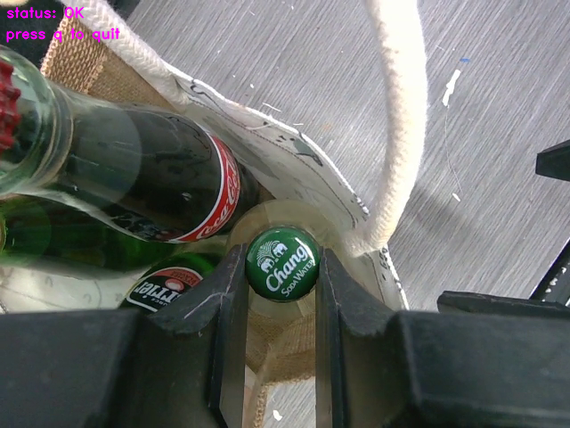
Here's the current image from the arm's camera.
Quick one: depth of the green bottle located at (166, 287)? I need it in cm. About 16.5 cm.
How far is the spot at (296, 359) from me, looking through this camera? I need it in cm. Somewhere near 15.9 cm.
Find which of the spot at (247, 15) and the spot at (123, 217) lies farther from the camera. That would be the spot at (247, 15).
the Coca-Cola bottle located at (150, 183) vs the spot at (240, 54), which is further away The farther one is the spot at (240, 54).
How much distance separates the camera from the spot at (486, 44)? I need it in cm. Roughly 29.1 cm from the viewpoint.
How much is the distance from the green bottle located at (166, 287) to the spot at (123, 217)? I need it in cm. 6.0 cm or so.
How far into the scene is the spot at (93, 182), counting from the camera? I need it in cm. 9.1 cm.
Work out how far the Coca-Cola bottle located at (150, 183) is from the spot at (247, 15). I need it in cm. It's about 24.7 cm.
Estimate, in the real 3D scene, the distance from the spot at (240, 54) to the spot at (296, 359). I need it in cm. About 24.9 cm, straight-line.
